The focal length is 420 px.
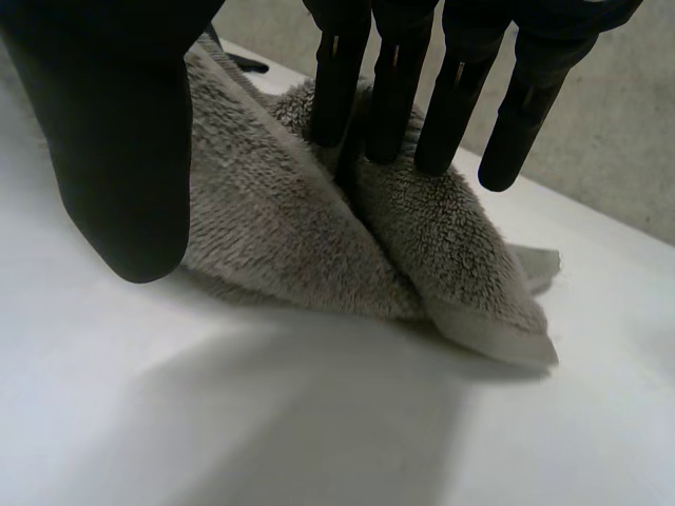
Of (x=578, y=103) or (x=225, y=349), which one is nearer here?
(x=225, y=349)

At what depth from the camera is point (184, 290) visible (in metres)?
0.191

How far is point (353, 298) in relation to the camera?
0.204m

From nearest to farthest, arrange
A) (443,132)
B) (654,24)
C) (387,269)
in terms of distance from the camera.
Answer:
1. (443,132)
2. (387,269)
3. (654,24)

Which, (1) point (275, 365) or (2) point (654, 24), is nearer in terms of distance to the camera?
(1) point (275, 365)

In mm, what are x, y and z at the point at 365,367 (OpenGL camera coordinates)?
(15, -54, -191)

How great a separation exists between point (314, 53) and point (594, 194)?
0.505m

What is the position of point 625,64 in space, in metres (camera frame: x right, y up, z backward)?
(0.350, 0.222, -0.493)

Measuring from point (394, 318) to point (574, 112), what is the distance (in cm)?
47.7

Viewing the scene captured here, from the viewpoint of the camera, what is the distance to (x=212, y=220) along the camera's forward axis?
0.175 m

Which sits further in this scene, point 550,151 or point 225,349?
point 550,151

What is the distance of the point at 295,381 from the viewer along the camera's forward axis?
173 millimetres

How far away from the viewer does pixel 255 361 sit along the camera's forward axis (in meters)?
0.175

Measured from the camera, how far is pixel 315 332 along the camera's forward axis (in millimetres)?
198

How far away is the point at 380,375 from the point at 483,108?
53.1cm

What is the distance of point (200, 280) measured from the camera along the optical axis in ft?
0.650

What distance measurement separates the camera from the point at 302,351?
0.613ft

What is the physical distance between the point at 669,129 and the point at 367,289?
1.649 ft

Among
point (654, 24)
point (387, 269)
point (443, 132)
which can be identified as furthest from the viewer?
point (654, 24)

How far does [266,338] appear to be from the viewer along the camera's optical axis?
18.6 centimetres

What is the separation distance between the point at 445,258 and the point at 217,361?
4.19 inches

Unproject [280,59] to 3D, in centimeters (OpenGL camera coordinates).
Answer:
(-10.1, 35.9, -78.2)

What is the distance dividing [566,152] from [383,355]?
496 millimetres
